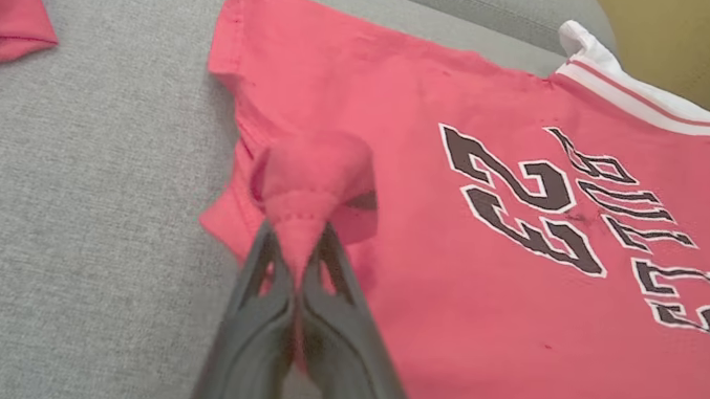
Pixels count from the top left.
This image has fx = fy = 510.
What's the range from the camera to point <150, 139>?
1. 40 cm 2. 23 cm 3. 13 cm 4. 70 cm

2

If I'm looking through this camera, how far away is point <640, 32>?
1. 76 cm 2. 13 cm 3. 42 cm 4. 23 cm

1

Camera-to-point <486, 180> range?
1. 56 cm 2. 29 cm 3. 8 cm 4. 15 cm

2

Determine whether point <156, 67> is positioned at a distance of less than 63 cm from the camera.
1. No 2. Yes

2

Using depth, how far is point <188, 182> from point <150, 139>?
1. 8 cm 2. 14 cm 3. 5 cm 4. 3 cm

4

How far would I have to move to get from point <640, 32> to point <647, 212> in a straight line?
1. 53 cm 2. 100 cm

1

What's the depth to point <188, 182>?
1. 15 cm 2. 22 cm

2

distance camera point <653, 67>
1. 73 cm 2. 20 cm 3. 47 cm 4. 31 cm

1

